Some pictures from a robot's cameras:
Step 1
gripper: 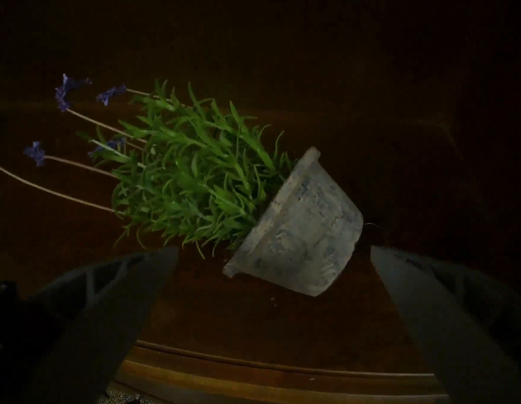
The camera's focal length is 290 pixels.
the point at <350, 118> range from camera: 34.4 cm.
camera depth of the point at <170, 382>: 19.0 cm.
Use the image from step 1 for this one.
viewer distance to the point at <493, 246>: 22.4 cm.
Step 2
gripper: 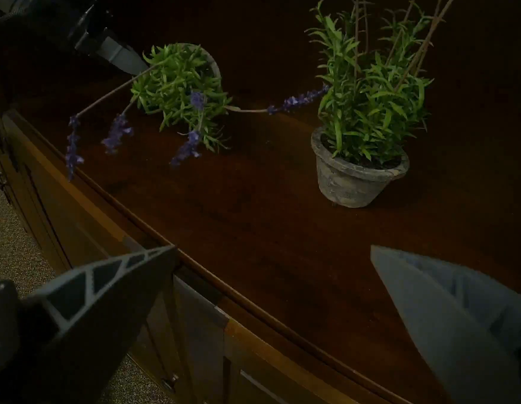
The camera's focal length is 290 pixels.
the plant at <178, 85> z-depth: 31.3 cm.
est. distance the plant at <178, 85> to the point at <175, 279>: 20.8 cm.
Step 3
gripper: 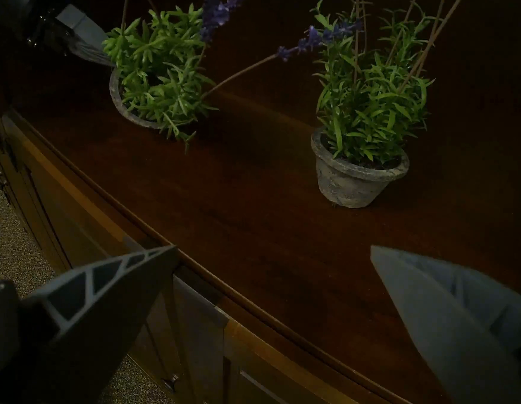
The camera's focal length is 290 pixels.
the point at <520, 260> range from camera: 26.1 cm.
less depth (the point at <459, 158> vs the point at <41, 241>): The point at <459, 158>.
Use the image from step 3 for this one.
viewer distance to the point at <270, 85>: 43.5 cm.
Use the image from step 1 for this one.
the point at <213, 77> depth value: 33.9 cm.
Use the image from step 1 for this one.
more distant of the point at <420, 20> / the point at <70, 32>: The point at <70, 32>.
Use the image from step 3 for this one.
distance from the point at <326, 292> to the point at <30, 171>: 45.7 cm.
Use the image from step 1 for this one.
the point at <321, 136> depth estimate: 32.5 cm.
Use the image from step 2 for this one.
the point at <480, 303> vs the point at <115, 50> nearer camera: The point at <480, 303>.
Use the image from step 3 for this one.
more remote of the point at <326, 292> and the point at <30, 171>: The point at <30, 171>.
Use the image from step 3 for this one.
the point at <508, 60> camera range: 24.3 cm.
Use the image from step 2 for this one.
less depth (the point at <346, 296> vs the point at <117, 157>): The point at <346, 296>.
